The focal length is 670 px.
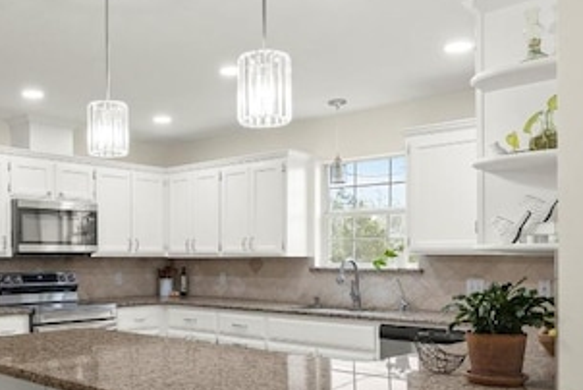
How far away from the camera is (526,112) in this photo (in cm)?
276

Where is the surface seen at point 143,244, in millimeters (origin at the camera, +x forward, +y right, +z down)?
(5848, -1324, 440)

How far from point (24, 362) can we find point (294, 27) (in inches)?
83.1

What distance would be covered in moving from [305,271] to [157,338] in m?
2.88

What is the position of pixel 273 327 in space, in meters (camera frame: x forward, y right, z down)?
(4.97, -0.14, 0.99)

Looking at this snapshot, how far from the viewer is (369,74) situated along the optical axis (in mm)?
4344

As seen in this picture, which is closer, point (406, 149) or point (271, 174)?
point (406, 149)

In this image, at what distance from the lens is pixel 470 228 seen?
14.1ft

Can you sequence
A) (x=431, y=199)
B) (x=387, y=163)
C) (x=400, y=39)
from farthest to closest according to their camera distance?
(x=387, y=163) → (x=431, y=199) → (x=400, y=39)

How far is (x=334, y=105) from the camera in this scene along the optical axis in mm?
5140

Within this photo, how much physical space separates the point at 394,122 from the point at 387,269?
3.56 feet

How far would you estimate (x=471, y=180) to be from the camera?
4304mm

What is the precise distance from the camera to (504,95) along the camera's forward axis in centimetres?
280

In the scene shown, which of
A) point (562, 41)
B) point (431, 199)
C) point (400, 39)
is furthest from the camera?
point (431, 199)

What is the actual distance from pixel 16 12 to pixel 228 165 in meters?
2.79

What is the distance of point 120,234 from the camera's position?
5663mm

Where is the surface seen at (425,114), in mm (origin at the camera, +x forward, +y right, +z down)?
(5031, 918, -549)

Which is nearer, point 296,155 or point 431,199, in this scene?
point 431,199

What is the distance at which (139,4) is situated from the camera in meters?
3.04

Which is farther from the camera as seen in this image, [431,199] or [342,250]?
[342,250]

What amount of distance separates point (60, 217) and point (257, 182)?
161cm

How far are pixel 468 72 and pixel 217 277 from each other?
289 cm

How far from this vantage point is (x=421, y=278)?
16.2ft
